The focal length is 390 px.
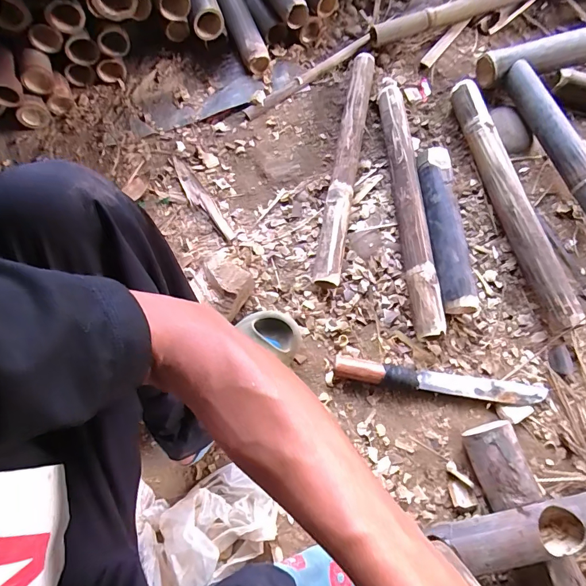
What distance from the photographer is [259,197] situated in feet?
2.626

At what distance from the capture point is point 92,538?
1.121ft

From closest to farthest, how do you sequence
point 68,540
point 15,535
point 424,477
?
point 15,535 < point 68,540 < point 424,477

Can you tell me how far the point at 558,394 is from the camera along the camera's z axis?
0.640m

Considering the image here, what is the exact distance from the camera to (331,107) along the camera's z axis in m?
0.870

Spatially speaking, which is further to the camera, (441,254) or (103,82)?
(103,82)

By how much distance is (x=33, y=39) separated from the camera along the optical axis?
0.754 meters

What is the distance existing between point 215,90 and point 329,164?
32.1 cm

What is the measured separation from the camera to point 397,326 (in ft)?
2.248

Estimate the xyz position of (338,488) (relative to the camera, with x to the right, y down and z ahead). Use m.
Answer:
(0.025, 0.106, 0.213)

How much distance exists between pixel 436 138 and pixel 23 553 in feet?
3.029

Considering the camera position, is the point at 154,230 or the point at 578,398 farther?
the point at 578,398

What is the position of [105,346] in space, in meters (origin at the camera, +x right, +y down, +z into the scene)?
(-0.105, 0.030, 0.219)

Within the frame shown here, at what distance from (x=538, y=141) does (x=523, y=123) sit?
52mm

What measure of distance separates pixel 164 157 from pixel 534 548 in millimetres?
915

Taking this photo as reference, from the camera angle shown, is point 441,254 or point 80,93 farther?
point 80,93

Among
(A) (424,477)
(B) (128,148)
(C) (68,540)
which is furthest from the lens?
(B) (128,148)

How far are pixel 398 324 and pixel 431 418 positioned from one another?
16.2 centimetres

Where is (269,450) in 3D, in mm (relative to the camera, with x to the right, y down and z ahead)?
(-14, 90, 224)

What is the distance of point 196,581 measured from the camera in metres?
0.507

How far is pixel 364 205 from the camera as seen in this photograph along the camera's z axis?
0.770 metres

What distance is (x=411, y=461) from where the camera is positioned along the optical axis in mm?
615

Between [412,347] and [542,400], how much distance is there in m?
0.218
